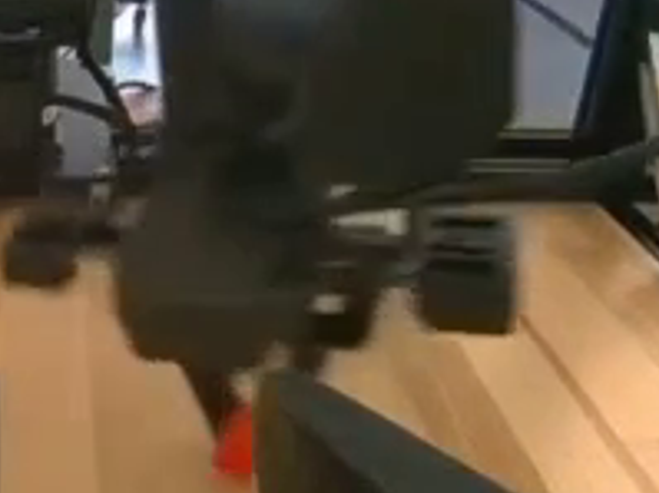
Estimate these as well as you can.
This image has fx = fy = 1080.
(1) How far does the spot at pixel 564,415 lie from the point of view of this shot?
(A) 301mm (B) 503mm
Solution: (B)
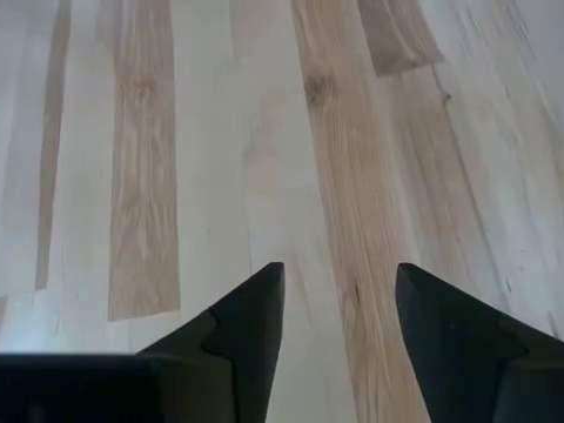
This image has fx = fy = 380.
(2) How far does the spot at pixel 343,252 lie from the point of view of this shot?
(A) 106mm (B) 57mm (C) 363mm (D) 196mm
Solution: (D)
